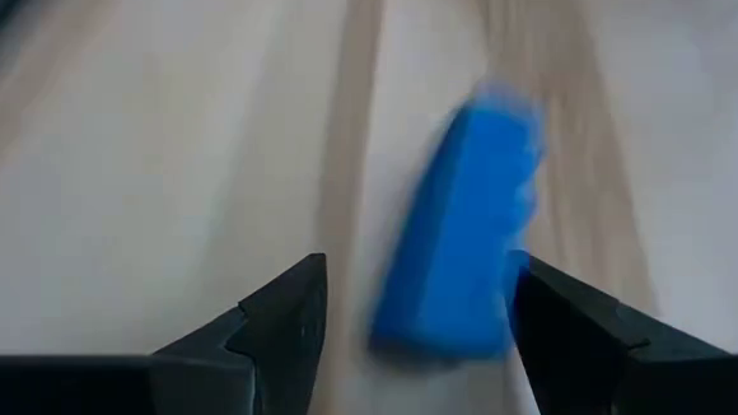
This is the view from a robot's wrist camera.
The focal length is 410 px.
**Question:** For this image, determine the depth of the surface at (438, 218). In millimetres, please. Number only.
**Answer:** 104

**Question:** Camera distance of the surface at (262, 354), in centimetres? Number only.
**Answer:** 6.4

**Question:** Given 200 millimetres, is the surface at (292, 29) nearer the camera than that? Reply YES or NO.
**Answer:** YES

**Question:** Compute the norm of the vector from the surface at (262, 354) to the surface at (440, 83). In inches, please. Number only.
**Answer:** 4.7

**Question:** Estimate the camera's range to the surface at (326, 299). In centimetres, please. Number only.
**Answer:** 10.4

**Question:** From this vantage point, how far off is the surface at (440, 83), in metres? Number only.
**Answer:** 0.153

